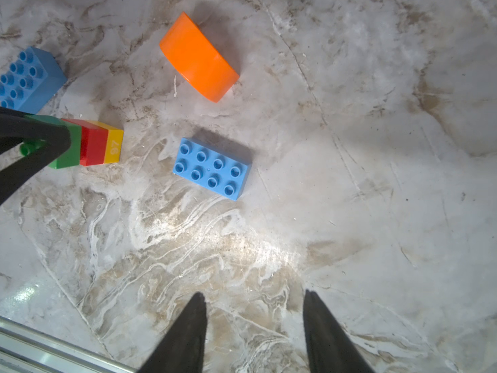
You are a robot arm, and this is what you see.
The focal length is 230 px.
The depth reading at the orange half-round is 17.1 cm.
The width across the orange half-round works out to 3.1 cm.
